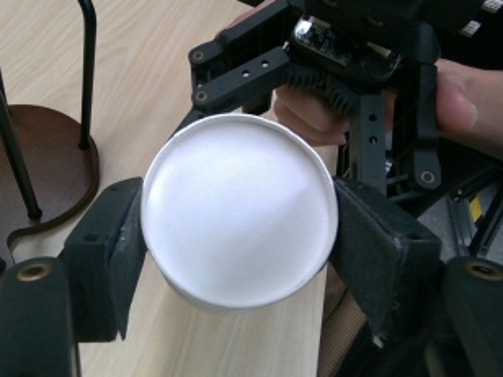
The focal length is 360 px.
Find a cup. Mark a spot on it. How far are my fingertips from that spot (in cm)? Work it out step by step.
Where the fingertips would meet: pixel (233, 204), depth ≈ 11.4 cm
Cup: pixel (239, 206), depth ≈ 8.9 cm
Ahead = object depth − fingertip depth = 8.9 − 11.4 = -2.5 cm
Right of the fingertips ≈ 0.0 cm
Down from the fingertips ≈ -0.1 cm
Distance = √(ahead² + right² + down²) = √((-2.5)² + 0.0² + (-0.1)²) = 2.5 cm
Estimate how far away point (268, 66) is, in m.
0.163
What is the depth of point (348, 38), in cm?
15.9
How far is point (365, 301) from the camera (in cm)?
8.0
